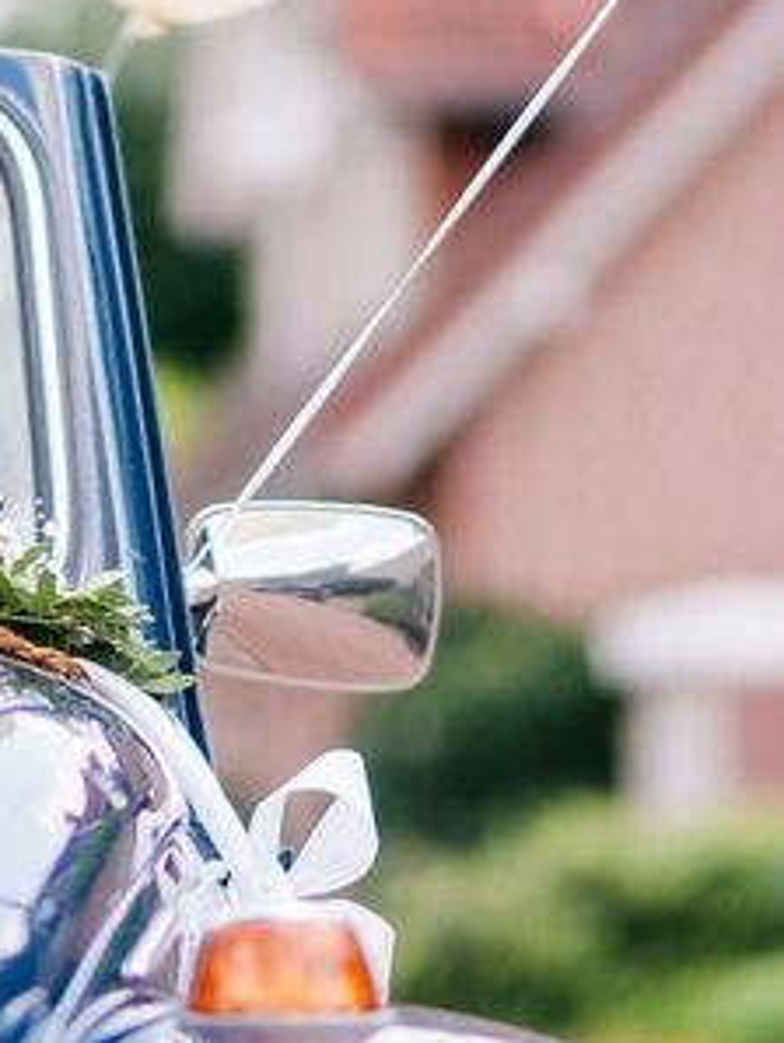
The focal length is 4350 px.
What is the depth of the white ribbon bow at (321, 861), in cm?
329.7
